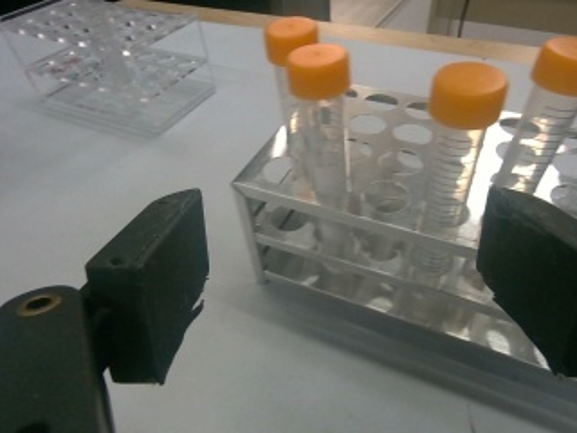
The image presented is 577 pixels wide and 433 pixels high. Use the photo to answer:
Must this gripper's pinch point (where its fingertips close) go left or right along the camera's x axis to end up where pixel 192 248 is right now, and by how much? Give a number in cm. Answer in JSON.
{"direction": "left", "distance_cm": 3.9}

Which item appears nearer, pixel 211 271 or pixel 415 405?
pixel 415 405

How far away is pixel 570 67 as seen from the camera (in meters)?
0.11

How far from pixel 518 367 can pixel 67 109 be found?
1.360ft

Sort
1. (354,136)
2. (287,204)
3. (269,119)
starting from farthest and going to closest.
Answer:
(269,119), (354,136), (287,204)

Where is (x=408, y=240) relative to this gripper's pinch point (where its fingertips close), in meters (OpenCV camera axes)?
(0.029, 0.003, 0.036)

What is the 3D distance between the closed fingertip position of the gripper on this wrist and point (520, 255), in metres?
0.04

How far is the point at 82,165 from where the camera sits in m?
0.32

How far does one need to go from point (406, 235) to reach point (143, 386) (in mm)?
139

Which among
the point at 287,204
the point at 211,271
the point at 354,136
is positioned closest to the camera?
the point at 287,204

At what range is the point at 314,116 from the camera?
0.446 ft

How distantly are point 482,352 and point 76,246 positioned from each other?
0.24m

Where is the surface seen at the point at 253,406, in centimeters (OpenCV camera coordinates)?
(-1.5, 8.5, 17.5)

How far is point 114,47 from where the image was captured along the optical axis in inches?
12.09

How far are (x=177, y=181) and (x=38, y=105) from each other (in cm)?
20.5

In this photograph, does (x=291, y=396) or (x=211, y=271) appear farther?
(x=211, y=271)

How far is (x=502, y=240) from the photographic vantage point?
3.56 inches

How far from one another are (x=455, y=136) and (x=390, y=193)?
1.93 inches

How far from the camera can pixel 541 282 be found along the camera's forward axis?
0.08m

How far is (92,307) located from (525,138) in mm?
143

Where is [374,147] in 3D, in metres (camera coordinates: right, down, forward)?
(0.040, -0.032, 0.181)

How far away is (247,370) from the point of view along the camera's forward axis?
188 millimetres

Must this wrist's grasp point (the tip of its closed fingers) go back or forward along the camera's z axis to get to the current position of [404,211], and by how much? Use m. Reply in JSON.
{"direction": "forward", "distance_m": 0.040}

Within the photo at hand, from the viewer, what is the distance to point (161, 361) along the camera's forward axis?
0.08 meters

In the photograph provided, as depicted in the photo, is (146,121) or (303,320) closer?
(303,320)

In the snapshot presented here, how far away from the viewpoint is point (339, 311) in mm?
205

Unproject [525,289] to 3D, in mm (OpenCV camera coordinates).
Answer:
(53, 16, 83)
